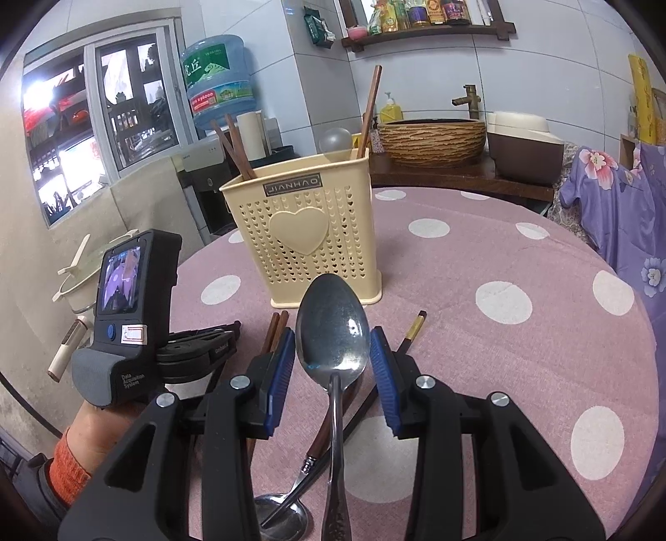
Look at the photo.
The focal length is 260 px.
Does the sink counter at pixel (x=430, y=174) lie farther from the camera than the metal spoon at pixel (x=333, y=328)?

Yes.

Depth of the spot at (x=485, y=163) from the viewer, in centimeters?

It's about 69.2 centimeters away.

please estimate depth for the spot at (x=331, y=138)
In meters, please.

Roughly 0.250 meters.

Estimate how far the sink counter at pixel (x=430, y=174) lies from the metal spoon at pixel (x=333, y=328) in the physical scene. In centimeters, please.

Somewhere around 67.7 centimeters.

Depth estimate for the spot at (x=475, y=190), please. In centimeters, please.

About 60.2 centimeters.

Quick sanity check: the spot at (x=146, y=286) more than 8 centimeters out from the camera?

Yes.

